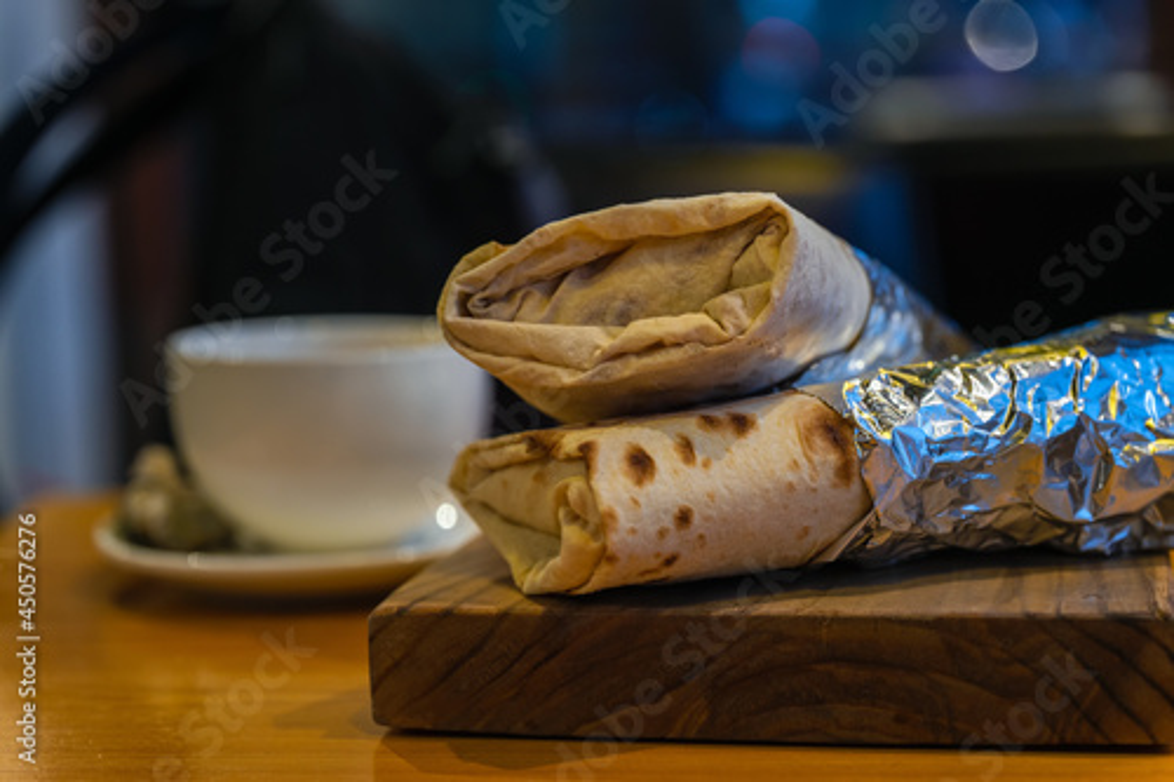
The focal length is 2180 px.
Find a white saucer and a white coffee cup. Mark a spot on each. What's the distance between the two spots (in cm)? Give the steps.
White saucer: at (287, 564), depth ≈ 75.2 cm
White coffee cup: at (325, 426), depth ≈ 77.2 cm
Difference across the image ≈ 4.9 cm
Depth difference = 77.2 - 75.2 = 2.0 cm
Total distance = sqrt(difference across the image^2 + depth difference^2) = sqrt(4.9^2 + 2.0^2) = 5.3 cm
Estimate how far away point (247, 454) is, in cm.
77.7
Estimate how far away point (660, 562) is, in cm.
60.4
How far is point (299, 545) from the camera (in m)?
0.799
